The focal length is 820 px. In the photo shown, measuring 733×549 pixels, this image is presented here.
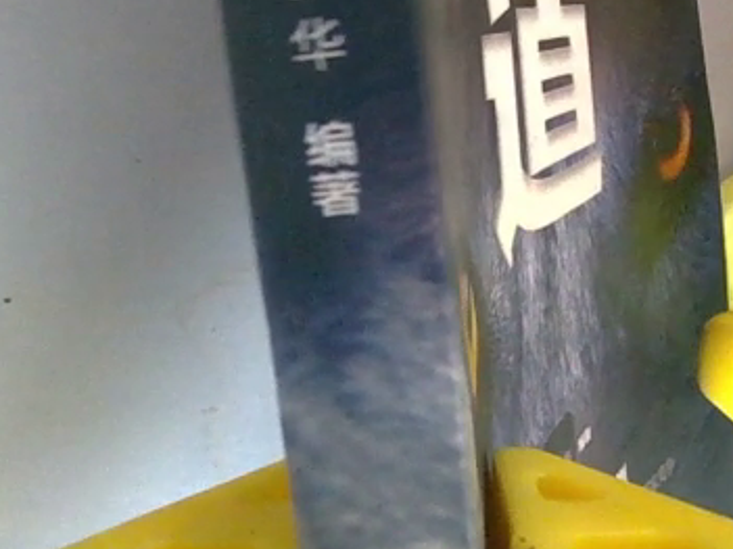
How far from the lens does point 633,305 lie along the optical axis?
14.4 cm

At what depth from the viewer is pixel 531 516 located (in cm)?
7.5

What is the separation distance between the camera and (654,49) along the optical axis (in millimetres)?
151

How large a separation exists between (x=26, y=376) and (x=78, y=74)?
4.5 cm

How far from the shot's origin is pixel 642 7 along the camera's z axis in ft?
0.477

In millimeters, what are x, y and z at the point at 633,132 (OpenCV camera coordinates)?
(48, -25, 143)

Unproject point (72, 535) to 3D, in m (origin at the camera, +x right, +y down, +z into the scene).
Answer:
(-0.044, 0.039, 0.131)

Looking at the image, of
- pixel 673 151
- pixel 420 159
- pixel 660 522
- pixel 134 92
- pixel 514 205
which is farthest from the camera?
pixel 673 151

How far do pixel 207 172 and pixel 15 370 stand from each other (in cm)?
4.1

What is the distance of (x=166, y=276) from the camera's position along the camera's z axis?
133 millimetres

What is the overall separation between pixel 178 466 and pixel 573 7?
0.095 m

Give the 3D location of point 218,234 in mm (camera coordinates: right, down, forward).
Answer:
(-24, -7, 136)

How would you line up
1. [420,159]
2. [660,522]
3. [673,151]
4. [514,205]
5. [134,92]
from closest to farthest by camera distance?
[420,159] < [660,522] < [514,205] < [134,92] < [673,151]

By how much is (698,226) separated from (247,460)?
104 mm

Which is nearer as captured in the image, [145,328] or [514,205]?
[514,205]

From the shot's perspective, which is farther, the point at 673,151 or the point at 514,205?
the point at 673,151

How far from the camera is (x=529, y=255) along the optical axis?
10.9cm

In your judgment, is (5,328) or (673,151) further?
(673,151)

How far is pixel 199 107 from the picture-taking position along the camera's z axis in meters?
0.132

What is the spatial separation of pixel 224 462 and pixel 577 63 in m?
0.086

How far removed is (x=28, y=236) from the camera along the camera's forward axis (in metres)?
0.122

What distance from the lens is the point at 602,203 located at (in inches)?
5.17

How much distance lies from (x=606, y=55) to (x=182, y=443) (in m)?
0.094
